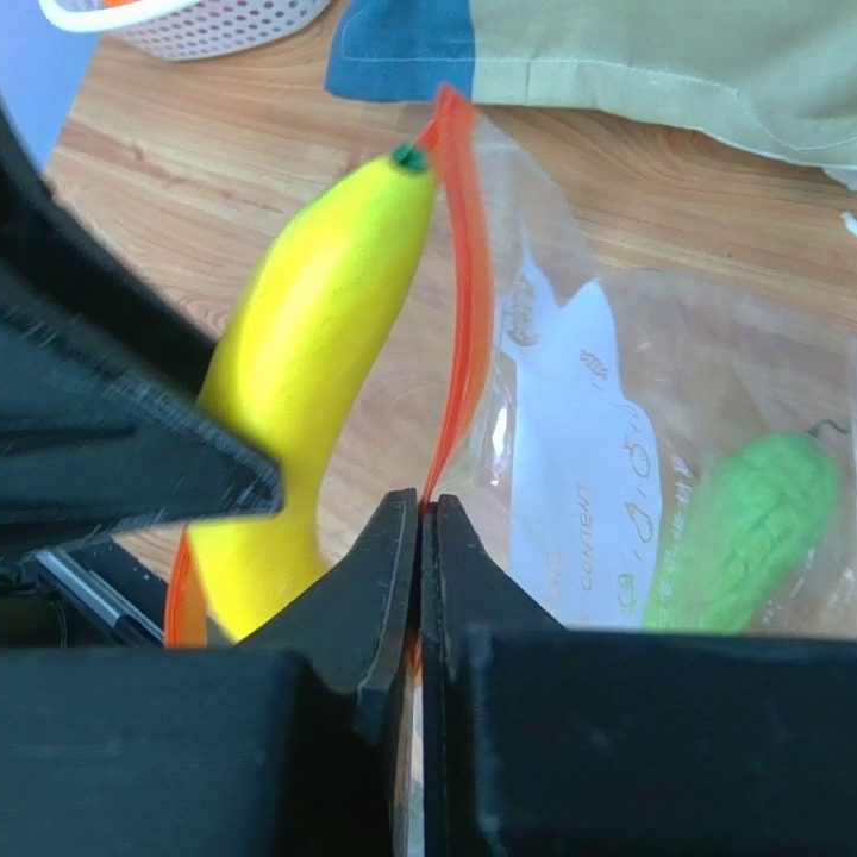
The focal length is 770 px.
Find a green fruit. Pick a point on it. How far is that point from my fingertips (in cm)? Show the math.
Where the fingertips would meet: pixel (414, 514), depth ≈ 14.9 cm
Green fruit: pixel (763, 504), depth ≈ 28.8 cm
Ahead = object depth - fingertip depth = 28.8 - 14.9 = 13.9 cm
Right of the fingertips ≈ 13.1 cm
Down from the fingertips ≈ 1.2 cm
Distance = √(ahead² + right² + down²) = √(13.9² + 13.1² + 1.2²) = 19.1 cm
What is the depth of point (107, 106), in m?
0.620
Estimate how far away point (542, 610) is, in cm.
9.1
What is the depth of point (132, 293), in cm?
18.4
